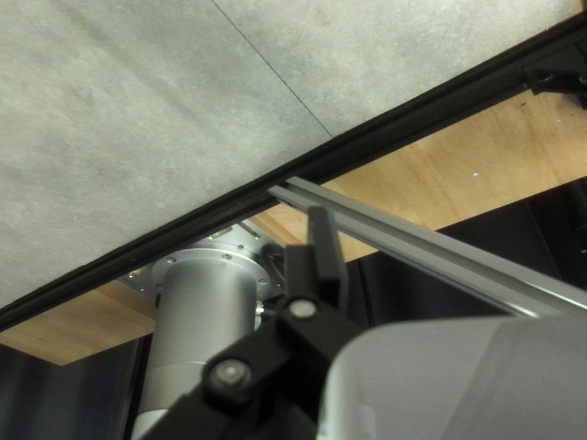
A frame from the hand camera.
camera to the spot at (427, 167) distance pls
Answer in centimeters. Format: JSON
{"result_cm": 38.4}
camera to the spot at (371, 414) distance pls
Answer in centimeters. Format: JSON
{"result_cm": 7.1}
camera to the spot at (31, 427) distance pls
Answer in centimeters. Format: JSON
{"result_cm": 66.8}
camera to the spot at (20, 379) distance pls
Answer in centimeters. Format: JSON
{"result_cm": 67.5}
